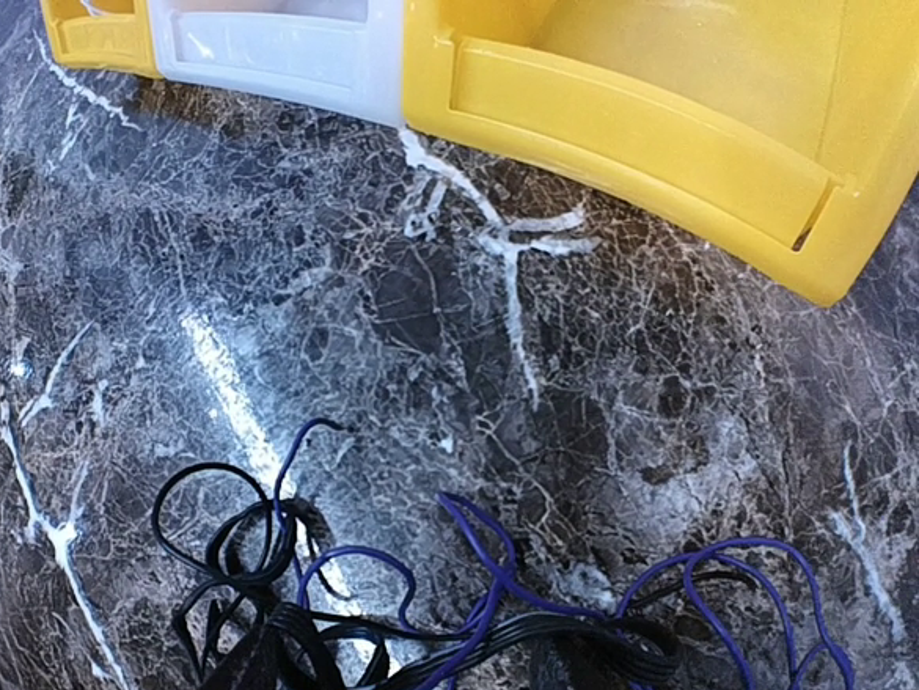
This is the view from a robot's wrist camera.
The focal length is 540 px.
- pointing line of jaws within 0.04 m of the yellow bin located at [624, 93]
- No.
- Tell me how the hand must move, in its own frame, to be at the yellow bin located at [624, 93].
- Right 0.048 m, then up 0.100 m, then forward 0.054 m.
